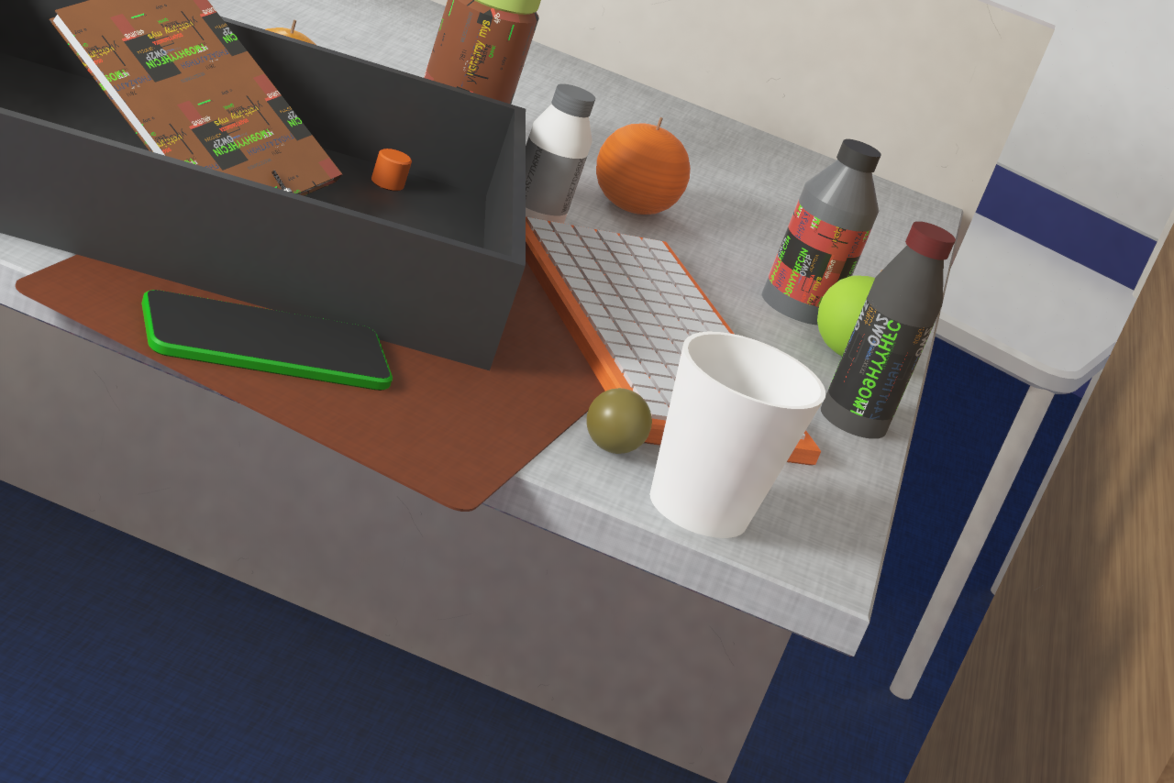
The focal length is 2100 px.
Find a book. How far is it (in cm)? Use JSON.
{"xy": [193, 90], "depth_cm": 140.1}
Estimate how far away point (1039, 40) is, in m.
1.885
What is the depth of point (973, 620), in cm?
275.9
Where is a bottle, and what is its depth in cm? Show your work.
Position in the image: (558, 153)
Edges: (534, 217), (577, 87)
Apparent size = √((577 - 534)² + (217 - 87)²) = 137 px
Real size ≈ 10.1 cm
Depth = focal length × real size / apparent size = 2100 × 10.1 / 137 = 154.8 cm
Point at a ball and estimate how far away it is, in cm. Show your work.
Position in the image: (619, 421)
Edges: (596, 397), (641, 443)
Apparent size = √((641 - 596)² + (443 - 397)²) = 64 px
Real size ≈ 3.9 cm
Depth = focal length × real size / apparent size = 2100 × 3.9 / 64 = 128.0 cm
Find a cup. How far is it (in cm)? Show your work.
Position in the image: (729, 431)
Edges: (666, 516), (769, 345)
Apparent size = √((769 - 666)² + (516 - 345)²) = 200 px
Real size ≈ 12.0 cm
Depth = focal length × real size / apparent size = 2100 × 12.0 / 200 = 126.0 cm
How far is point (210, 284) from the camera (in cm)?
128.8
